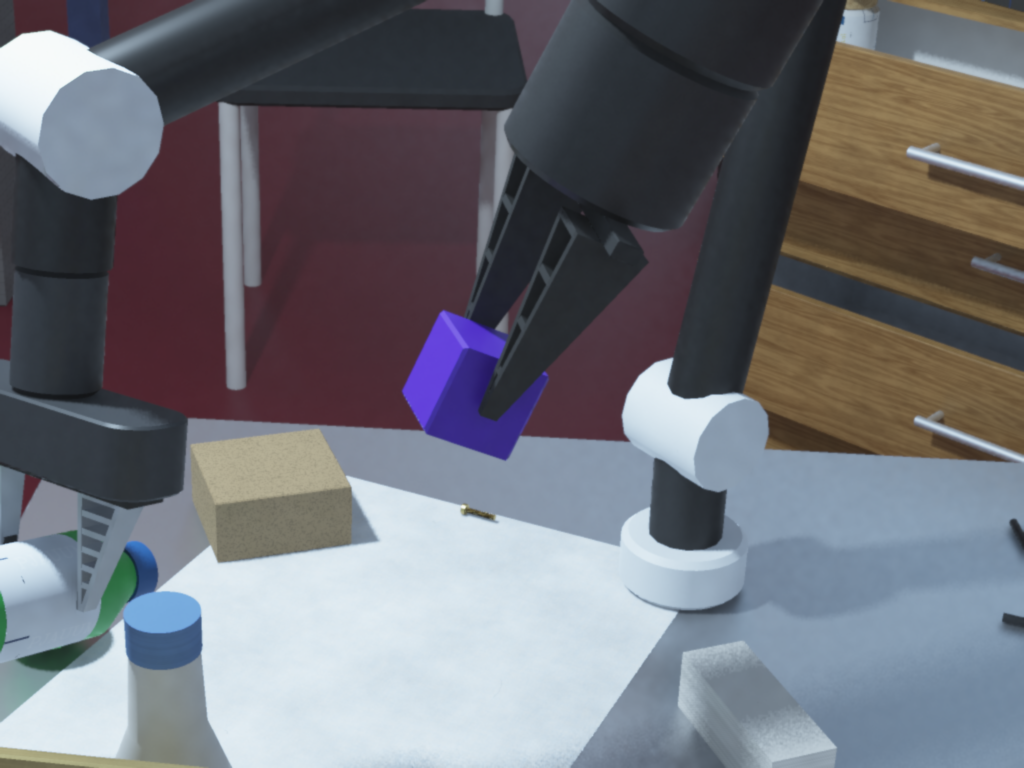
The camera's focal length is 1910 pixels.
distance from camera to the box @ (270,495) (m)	1.21
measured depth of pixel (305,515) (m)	1.22
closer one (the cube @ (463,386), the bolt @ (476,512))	cube
